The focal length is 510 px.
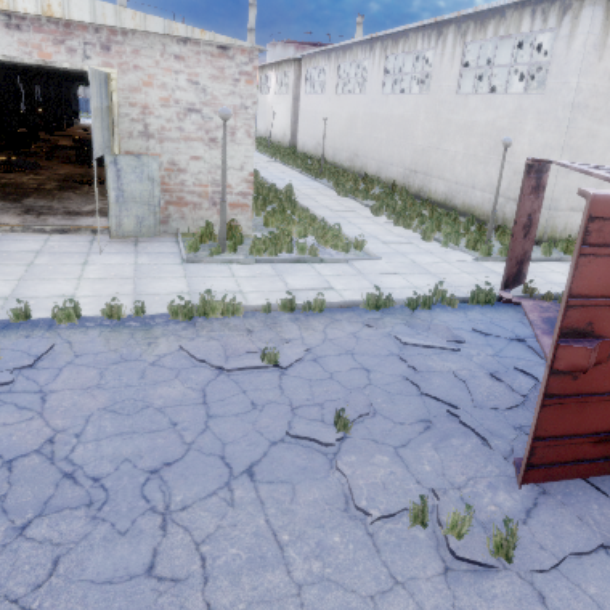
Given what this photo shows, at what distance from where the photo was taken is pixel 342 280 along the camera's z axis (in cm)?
1178

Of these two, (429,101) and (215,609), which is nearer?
(215,609)

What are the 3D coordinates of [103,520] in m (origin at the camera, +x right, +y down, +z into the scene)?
(-1.74, 1.89, 4.76)

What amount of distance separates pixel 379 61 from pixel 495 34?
35.9ft

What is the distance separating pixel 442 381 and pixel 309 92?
3919 cm

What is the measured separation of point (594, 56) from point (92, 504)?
17.6 meters

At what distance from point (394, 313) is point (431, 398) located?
309 cm

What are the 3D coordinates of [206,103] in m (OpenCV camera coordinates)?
(-2.54, -5.33, 13.72)

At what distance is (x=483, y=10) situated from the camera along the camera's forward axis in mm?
18935

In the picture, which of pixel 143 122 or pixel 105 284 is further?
pixel 143 122

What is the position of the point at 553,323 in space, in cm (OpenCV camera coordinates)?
(490, 36, 968)

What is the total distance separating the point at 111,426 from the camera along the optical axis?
6.08 m

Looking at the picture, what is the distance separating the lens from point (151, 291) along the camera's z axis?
10238 mm

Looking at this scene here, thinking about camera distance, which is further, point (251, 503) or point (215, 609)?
point (251, 503)

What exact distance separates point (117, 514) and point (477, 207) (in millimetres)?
18686

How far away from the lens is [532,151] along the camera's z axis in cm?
1709

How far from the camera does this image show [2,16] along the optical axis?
12028mm

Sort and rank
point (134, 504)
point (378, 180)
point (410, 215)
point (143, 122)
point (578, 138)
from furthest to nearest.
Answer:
point (378, 180)
point (410, 215)
point (578, 138)
point (143, 122)
point (134, 504)

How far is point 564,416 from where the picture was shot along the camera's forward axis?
16.7 feet

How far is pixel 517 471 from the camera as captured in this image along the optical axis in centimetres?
541

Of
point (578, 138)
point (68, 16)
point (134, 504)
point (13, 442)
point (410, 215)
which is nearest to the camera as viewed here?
point (134, 504)

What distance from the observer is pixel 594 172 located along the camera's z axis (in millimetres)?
7057

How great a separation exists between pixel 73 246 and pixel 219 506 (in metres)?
9.64
